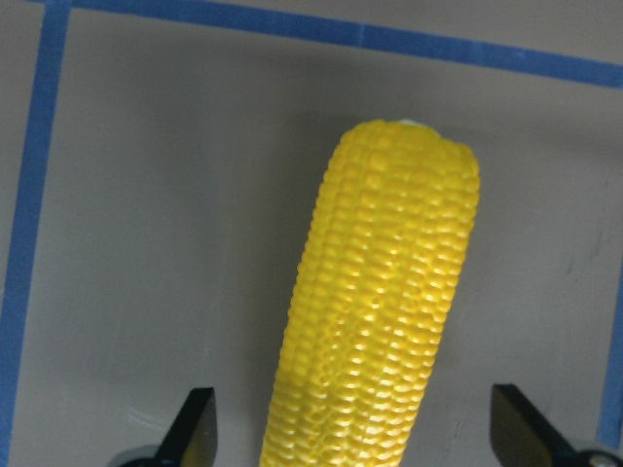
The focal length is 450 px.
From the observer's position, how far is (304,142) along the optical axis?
175 mm

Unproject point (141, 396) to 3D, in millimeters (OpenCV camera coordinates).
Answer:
(-67, 63, 173)

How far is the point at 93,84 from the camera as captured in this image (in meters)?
0.172

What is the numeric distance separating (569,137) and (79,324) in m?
0.205

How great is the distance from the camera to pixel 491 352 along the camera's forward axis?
0.178 m

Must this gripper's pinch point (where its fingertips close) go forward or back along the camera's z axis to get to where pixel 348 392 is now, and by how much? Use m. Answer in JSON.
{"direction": "back", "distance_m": 0.028}

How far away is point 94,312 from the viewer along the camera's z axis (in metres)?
0.172

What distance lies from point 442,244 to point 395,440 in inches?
2.44

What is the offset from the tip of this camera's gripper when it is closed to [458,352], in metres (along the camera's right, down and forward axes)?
(0.044, -0.011, 0.017)

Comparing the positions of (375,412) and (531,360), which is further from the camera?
(531,360)

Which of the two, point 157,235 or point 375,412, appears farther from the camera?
point 157,235

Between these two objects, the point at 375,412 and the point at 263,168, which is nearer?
the point at 375,412

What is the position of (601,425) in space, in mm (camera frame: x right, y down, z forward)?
(114, 77, 179)

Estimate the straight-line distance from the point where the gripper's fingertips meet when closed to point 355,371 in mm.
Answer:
33

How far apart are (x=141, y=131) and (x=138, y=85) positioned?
0.71 inches

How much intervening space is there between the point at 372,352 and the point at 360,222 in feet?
0.126

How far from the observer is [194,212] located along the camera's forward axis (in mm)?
174

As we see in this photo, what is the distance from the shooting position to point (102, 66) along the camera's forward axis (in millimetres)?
172

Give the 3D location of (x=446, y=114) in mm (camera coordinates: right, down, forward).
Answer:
(51, -47, 177)

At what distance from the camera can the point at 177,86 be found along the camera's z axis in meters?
0.173

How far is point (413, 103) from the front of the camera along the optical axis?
0.176 m

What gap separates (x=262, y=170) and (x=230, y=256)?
0.116 ft

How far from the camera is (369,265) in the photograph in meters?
0.132

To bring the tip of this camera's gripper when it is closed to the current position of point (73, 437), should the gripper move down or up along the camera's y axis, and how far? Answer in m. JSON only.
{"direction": "down", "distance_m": 0.020}

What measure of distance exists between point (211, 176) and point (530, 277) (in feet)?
0.430
